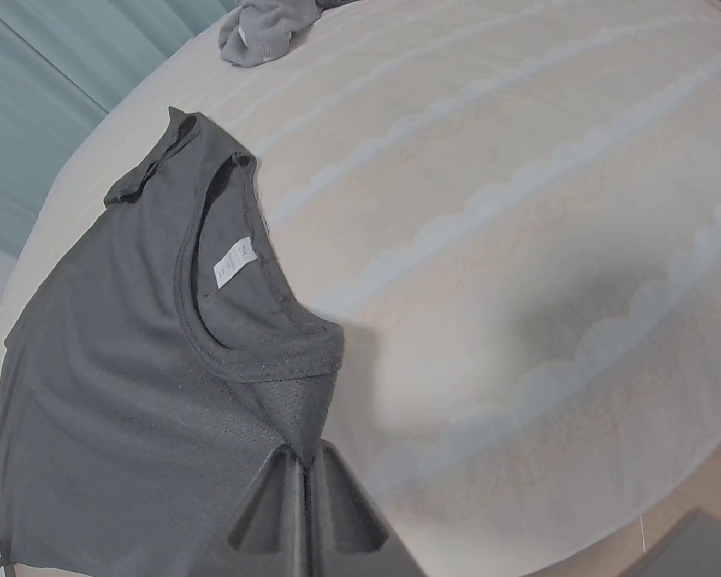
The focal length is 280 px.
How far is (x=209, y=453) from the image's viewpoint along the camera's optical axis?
105mm

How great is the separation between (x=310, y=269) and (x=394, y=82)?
161mm

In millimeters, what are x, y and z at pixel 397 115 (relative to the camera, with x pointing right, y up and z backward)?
(28, 114, -174)

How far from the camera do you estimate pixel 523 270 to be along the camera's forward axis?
0.113 m

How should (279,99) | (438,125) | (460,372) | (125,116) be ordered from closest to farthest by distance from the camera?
1. (460,372)
2. (438,125)
3. (279,99)
4. (125,116)

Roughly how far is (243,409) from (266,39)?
394 millimetres

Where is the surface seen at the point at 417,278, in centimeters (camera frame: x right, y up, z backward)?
(2.5, 0.4, -12.6)

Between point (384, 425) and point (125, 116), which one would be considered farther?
point (125, 116)

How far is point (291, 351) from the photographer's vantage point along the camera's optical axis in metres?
0.110

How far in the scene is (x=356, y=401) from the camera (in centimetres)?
11.2

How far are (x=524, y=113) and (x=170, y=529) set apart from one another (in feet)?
0.962

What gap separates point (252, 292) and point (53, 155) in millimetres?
2015

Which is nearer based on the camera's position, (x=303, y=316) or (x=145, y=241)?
(x=303, y=316)

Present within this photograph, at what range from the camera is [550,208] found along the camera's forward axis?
4.68 inches

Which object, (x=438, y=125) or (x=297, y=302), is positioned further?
(x=438, y=125)

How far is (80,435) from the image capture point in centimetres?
12.5

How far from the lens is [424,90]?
0.580 ft

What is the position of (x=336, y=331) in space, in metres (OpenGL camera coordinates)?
(-0.010, -0.019, -0.122)

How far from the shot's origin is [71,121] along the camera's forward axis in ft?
2.869

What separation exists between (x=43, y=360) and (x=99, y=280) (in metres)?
0.117

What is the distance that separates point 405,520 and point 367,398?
51 mm

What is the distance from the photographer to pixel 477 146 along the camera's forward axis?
145mm

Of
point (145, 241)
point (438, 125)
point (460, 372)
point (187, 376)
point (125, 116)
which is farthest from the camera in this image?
point (125, 116)
